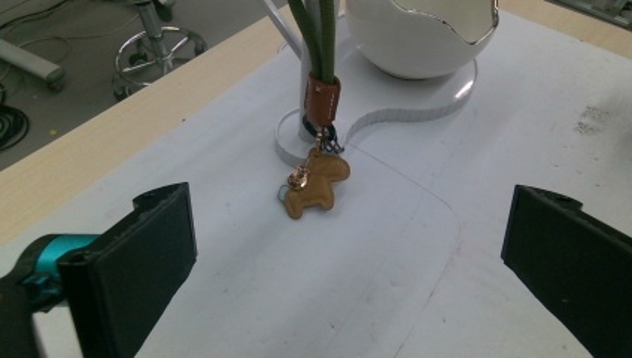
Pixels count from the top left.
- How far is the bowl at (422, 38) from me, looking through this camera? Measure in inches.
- 9.8 inches
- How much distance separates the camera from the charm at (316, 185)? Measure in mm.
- 240 millimetres
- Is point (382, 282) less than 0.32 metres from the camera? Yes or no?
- yes
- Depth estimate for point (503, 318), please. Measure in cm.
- 20.6 centimetres
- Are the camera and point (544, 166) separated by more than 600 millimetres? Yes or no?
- no
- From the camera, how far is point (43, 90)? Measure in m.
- 1.150 metres
